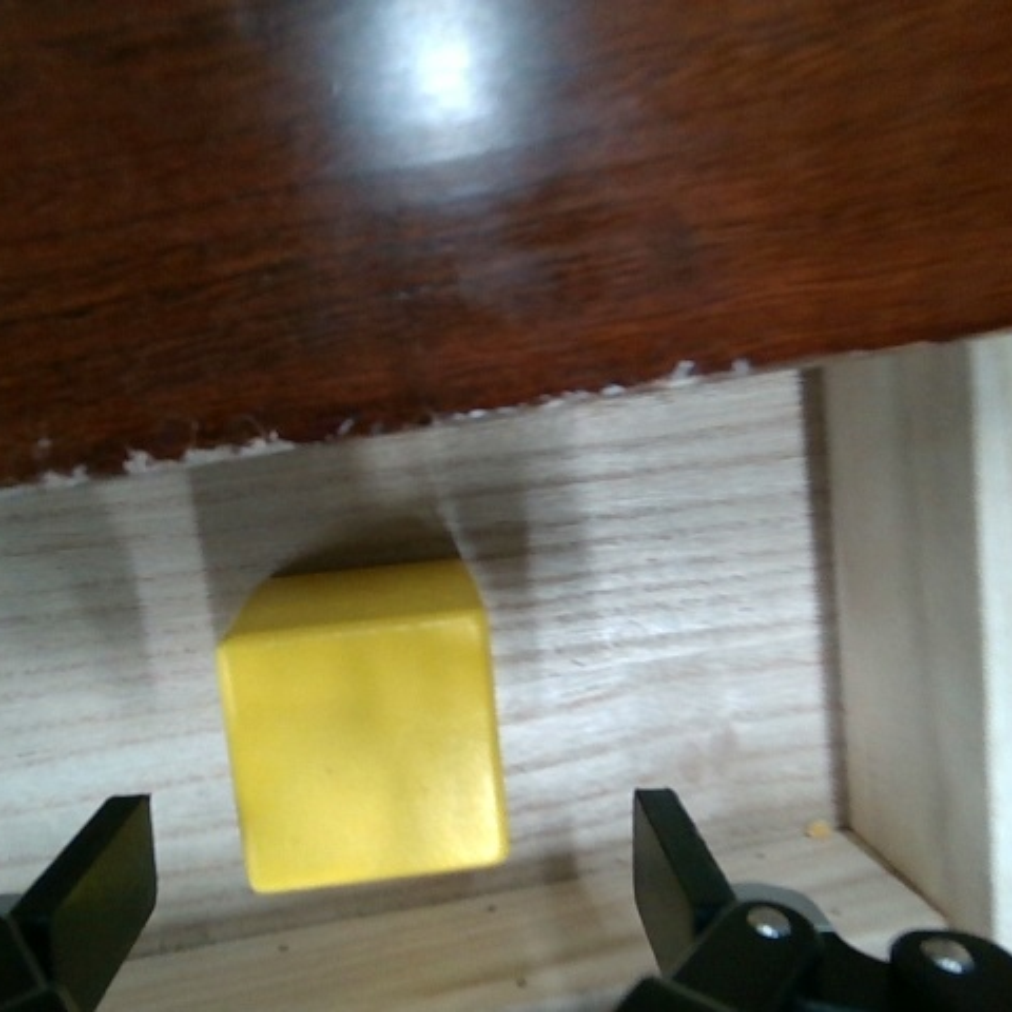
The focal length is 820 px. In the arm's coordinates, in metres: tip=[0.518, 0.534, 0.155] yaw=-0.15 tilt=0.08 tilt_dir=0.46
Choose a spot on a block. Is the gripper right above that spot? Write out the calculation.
Block: pixel (365, 724)
Spot straight below the gripper: (394, 806)
Gap right in the image: about -0.004 m
Gap up in the image: about 0.023 m
Image right, in the arm's axes = (cos(yaw), sin(yaw)) = (cos(-0.15), sin(-0.15)) = (0.989, -0.149)
Image up, in the arm's axes = (-sin(yaw), cos(yaw)) = (0.149, 0.989)
Move = gap right * image right + gap up * image up = -0.004 * (0.989, -0.149) + 0.023 * (0.149, 0.989) = (-0.001, 0.023) m
Target = tip + move = (0.518, 0.534) + (-0.001, 0.023) = (0.517, 0.557) m
Length of the move = sqrt((-0.001)^2 + 0.023^2) = 0.023 m
Lined up (within 0.02 m)? 0.023 >= 0.02, so no
